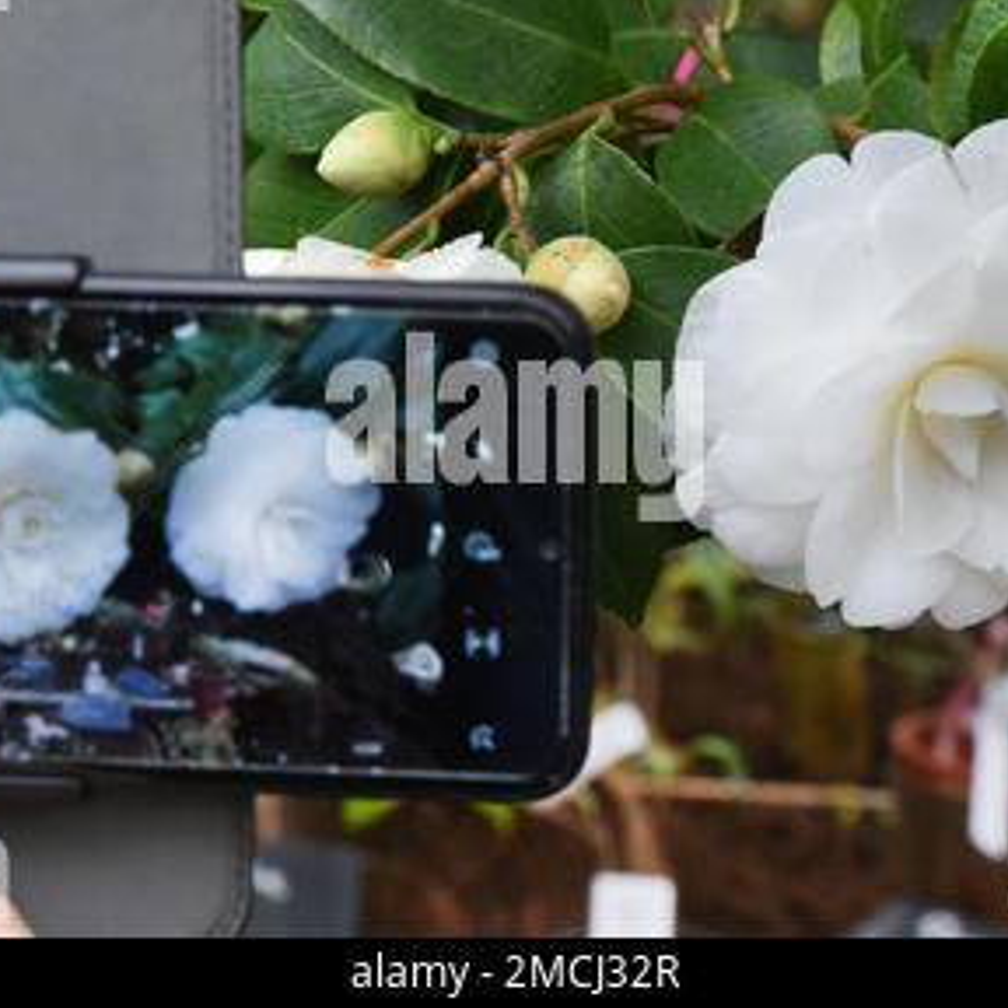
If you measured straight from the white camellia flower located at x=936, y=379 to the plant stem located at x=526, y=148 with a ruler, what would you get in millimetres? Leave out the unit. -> 104
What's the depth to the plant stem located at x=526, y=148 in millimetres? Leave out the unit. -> 691
